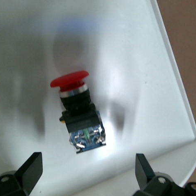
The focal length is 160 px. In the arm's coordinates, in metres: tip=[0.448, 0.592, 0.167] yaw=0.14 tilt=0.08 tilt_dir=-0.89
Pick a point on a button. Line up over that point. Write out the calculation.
Button: at (78, 111)
Spot straight below the gripper: (90, 143)
Gap right in the image ≈ -0.010 m
Gap up in the image ≈ 0.050 m
Image right, in the arm's axes = (cos(yaw), sin(yaw)) = (cos(0.14), sin(0.14)) = (0.990, 0.140)
Image up, in the arm's axes = (-sin(yaw), cos(yaw)) = (-0.140, 0.990)
Move = gap right * image right + gap up * image up = -0.010 * (0.990, 0.140) + 0.050 * (-0.140, 0.990) = (-0.017, 0.048) m
New position = tip + move = (0.448, 0.592) + (-0.017, 0.048) = (0.431, 0.640) m
Distance to move = sqrt((-0.017)^2 + 0.048^2) = 0.051 m
Lined up to begin with (within 0.02 m)? 0.051 >= 0.02, so no
